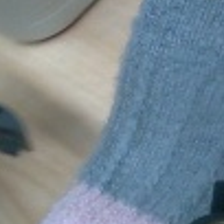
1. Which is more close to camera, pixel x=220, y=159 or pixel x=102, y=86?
pixel x=220, y=159
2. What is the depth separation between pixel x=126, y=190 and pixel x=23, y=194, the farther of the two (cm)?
10.1
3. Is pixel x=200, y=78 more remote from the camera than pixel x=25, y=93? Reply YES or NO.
NO
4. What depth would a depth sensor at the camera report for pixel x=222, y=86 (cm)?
11.1
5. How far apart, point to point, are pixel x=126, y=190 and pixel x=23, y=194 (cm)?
11.1
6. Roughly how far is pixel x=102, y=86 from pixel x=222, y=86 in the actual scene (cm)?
13.2
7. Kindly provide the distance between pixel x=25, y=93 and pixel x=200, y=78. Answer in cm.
15.2
